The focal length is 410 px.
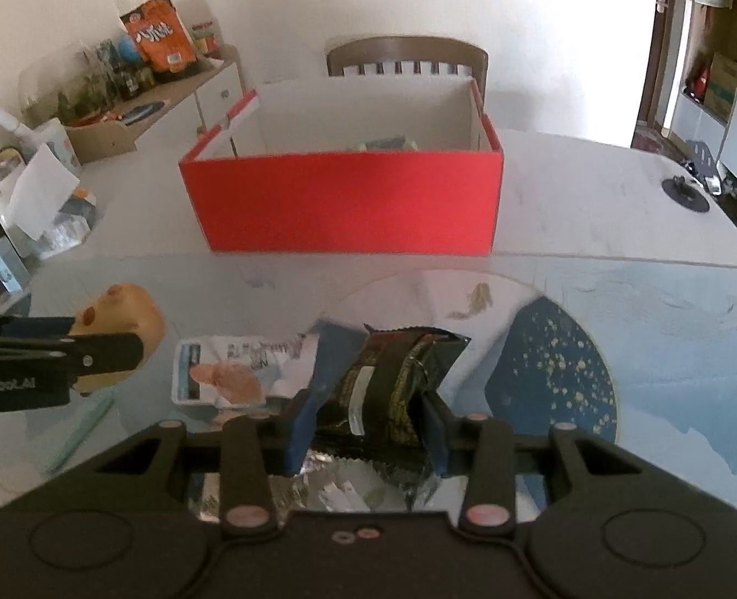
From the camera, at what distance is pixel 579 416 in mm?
250

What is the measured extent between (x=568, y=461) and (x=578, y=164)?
1.728ft

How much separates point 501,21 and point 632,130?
1.918 ft

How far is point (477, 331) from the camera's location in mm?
310

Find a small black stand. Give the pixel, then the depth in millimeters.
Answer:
[686,192], 433 millimeters

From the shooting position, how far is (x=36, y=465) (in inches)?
9.31

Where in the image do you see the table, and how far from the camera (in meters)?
(346,272), 0.365 meters

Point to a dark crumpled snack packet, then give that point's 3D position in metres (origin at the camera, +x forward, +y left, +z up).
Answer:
[389, 387], at (0.135, -0.007, -0.029)

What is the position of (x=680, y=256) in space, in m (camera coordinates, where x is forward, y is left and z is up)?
(0.352, -0.345, 0.049)

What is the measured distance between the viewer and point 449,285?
34.6 centimetres

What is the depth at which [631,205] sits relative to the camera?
1.368 feet

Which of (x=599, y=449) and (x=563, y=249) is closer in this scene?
(x=599, y=449)

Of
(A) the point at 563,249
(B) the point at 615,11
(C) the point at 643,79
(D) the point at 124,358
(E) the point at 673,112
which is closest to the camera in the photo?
(D) the point at 124,358

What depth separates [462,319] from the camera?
0.318 m

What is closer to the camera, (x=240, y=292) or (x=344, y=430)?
(x=344, y=430)

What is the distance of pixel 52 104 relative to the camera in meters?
0.627

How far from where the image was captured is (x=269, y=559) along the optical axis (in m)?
0.047

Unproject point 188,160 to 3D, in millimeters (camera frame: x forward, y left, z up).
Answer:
(335, 166, 129)

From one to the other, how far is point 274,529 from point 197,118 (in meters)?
1.043

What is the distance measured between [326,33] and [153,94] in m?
0.518

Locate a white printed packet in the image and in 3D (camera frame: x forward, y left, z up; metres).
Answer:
(237,368), at (0.282, 0.095, -0.050)
